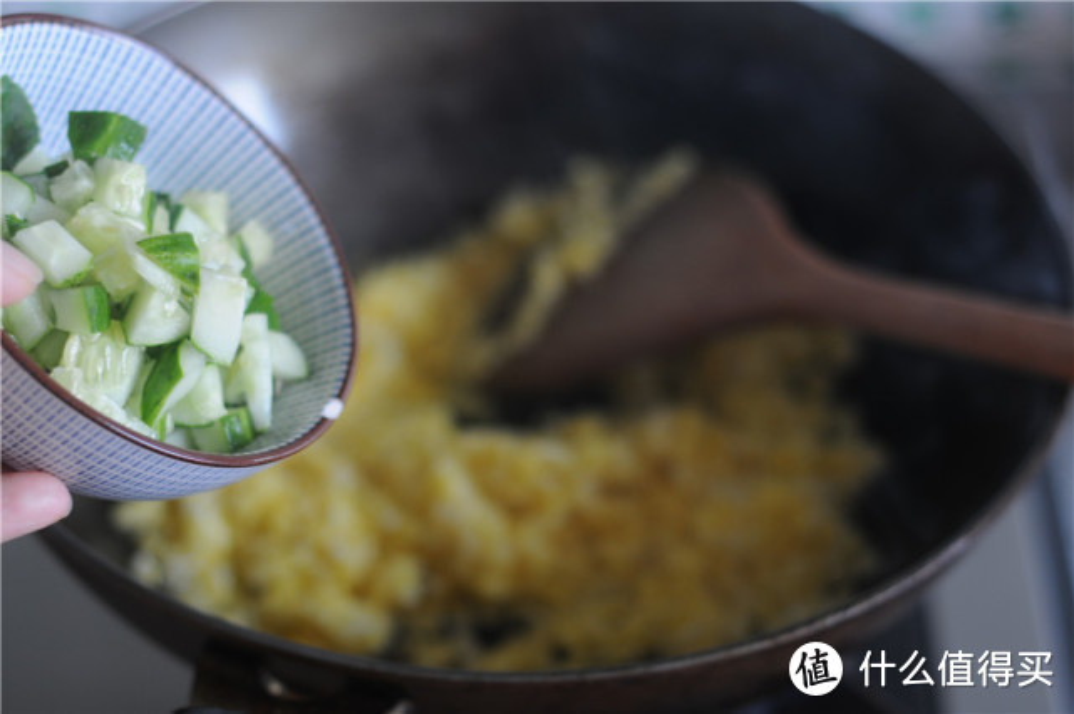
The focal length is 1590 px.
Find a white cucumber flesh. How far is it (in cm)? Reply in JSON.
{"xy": [218, 314], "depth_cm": 32.1}
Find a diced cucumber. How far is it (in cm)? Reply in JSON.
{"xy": [257, 369], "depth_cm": 33.4}
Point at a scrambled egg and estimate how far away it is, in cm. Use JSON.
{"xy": [547, 490], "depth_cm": 47.2}
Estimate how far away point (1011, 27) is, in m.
0.616
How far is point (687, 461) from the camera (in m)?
0.494
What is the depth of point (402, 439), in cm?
48.6
